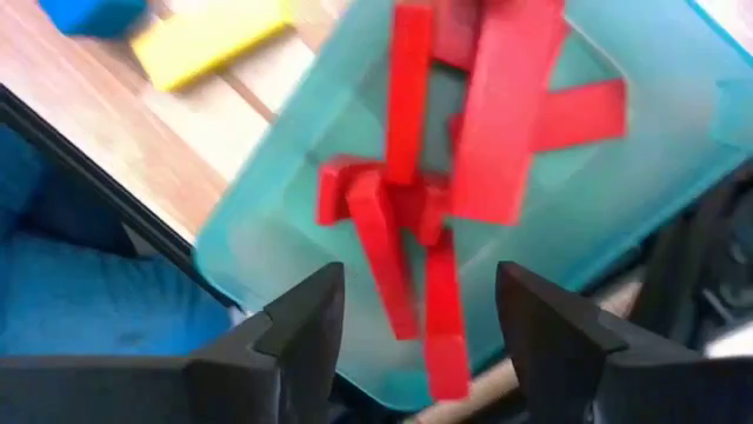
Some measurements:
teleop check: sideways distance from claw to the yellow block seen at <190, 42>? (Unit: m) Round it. Estimate: 0.10 meters to the left.
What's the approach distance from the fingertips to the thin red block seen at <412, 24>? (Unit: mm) Something like 44 millimeters.
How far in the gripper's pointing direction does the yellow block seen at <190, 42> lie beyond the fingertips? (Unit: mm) Around 101 millimeters forward.
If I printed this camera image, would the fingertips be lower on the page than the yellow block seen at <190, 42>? Yes.
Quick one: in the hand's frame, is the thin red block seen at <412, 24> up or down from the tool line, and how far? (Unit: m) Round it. You'd move 0.07 meters up.
